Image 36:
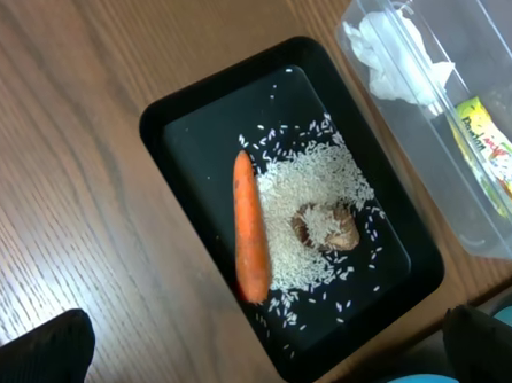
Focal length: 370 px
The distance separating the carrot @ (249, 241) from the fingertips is 232 millimeters.
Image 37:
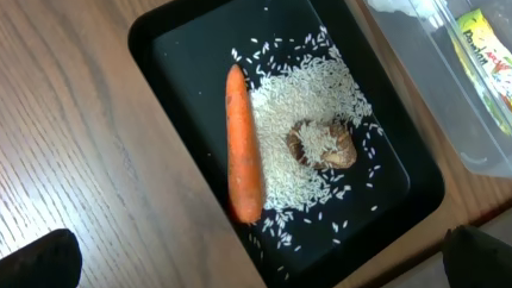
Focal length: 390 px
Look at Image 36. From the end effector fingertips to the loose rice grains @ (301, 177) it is 277 millimeters.
